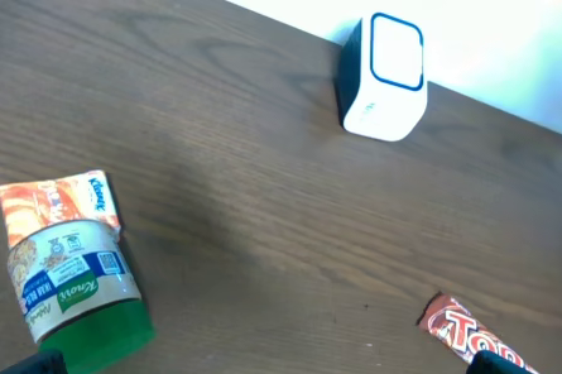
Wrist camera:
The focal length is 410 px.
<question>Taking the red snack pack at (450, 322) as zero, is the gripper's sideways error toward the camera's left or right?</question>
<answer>Left</answer>
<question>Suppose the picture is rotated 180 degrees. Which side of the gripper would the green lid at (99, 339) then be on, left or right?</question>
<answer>Right</answer>
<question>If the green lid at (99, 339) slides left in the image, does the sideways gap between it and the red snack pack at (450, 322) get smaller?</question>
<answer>No</answer>
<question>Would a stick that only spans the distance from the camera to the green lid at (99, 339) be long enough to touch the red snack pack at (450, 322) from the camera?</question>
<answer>No</answer>
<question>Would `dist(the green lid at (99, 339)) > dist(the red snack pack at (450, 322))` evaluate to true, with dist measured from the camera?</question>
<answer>No</answer>
